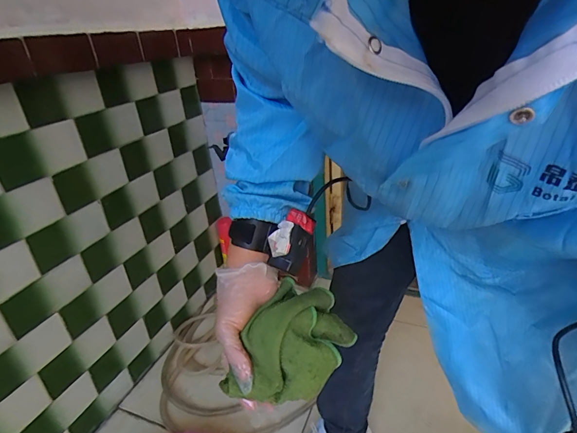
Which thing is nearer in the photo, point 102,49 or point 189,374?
point 102,49

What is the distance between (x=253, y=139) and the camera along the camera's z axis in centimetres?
39.6

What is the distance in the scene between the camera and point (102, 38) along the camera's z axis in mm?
921

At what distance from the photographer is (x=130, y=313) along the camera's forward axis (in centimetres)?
107.9

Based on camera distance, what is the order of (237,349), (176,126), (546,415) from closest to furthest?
(237,349), (546,415), (176,126)

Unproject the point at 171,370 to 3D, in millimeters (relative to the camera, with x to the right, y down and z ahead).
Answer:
(-365, 480, 1137)

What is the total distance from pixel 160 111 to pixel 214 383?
86.2cm

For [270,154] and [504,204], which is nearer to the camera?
[504,204]

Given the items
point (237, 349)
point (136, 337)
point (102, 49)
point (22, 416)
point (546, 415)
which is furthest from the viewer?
point (136, 337)

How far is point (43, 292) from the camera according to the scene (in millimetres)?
825

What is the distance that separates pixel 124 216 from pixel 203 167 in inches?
15.35

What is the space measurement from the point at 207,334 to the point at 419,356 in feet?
2.309

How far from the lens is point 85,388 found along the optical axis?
96.5cm

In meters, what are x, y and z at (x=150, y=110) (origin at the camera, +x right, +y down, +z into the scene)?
(-0.424, -0.327, 1.125)

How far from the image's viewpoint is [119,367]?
42.26 inches

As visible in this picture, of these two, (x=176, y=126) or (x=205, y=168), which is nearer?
(x=176, y=126)

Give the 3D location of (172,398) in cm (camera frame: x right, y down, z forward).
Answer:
(-33.6, 53.0, 106.4)

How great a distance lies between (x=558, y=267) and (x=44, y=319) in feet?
3.206

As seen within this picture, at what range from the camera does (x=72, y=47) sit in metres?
0.800

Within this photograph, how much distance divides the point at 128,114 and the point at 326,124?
3.032 ft

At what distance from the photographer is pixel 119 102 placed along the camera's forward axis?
99.6 cm

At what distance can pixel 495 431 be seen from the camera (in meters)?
0.516

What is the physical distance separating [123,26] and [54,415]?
1.025 metres
